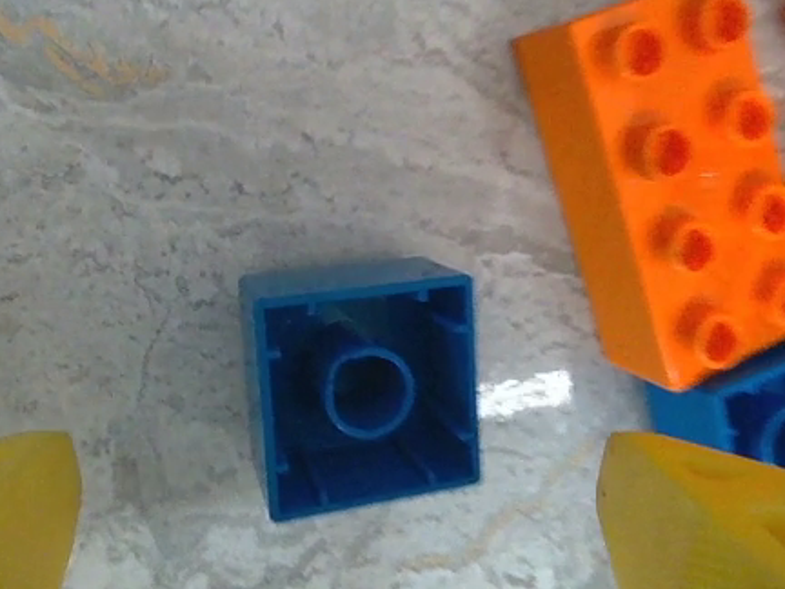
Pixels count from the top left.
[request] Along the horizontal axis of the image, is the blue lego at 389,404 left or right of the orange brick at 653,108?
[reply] left
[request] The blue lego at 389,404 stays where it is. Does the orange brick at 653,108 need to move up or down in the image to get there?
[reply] down
